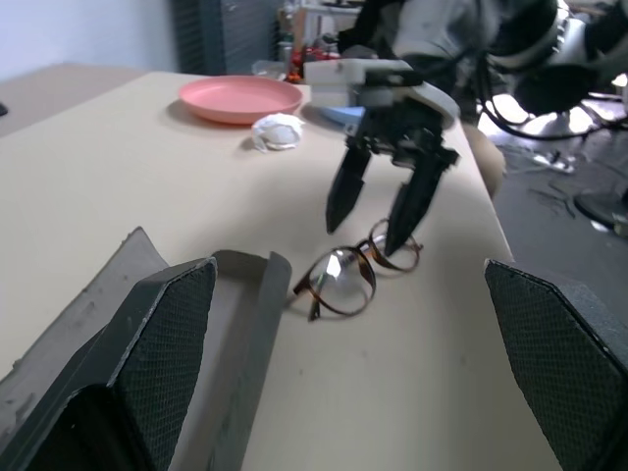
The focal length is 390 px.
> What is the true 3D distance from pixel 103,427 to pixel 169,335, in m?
Looks like 0.019 meters.
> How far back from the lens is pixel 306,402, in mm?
Roughly 211 millimeters.
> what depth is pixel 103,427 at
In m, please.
Its depth is about 0.057 meters.
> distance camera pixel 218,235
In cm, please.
Looks like 33.1 centimeters.
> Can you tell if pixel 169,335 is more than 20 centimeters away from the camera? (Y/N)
N.
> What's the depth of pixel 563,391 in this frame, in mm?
Maybe 69 millimeters.
